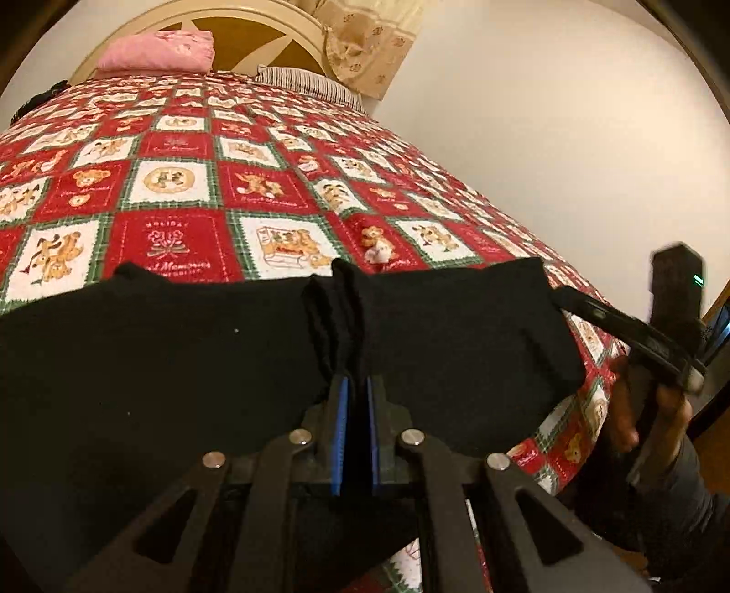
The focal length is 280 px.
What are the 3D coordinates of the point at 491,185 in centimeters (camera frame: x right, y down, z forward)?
(83.4, -77.6, 145.6)

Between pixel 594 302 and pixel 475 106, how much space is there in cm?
196.0

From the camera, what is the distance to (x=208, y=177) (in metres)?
0.21

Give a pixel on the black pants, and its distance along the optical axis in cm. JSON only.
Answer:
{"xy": [159, 365], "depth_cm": 9.0}

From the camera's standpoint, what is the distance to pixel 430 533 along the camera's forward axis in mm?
42

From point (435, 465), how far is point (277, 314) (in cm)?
9.9

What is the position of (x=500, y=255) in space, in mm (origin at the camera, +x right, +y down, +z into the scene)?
(192, -74, 330)

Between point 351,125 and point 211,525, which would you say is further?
point 351,125

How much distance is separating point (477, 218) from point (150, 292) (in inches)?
20.85

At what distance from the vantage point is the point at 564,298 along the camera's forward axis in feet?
0.54

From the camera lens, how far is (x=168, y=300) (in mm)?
105

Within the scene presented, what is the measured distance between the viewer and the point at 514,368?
16.8 centimetres

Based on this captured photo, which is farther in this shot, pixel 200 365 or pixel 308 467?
pixel 200 365

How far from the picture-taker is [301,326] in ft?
0.44

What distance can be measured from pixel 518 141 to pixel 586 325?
61.19 inches

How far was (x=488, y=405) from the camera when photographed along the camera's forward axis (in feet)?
0.47

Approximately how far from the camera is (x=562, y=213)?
3.761ft

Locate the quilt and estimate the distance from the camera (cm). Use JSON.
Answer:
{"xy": [182, 191], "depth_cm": 18.7}

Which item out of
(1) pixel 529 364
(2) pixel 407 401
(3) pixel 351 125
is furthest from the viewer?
(3) pixel 351 125
